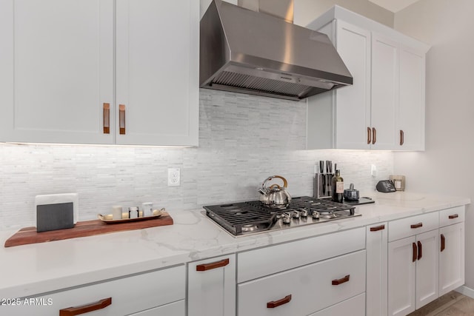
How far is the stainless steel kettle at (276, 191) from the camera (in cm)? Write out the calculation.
Opposite edges: (275, 175), (275, 208)
True size: about 22.4 cm
Apparent size = 208 - 175 = 33 px
Focal length: about 240 px
Depth = focal length * true size / apparent size = 240 * 22.4 / 33 = 162.9 cm
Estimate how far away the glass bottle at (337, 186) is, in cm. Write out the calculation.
Opposite edges: (337, 169), (337, 202)
True size: about 28.0 cm
Apparent size = 202 - 169 = 33 px
Depth = focal length * true size / apparent size = 240 * 28.0 / 33 = 203.6 cm
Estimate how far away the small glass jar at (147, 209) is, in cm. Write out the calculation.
Opposite edges: (147, 202), (147, 216)
True size: about 8.6 cm
Apparent size = 216 - 202 = 14 px
Depth = focal length * true size / apparent size = 240 * 8.6 / 14 = 147.4 cm
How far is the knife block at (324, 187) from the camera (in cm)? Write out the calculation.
Opposite edges: (323, 173), (323, 198)
True size: about 22.1 cm
Apparent size = 198 - 173 = 25 px
Depth = focal length * true size / apparent size = 240 * 22.1 / 25 = 212.2 cm
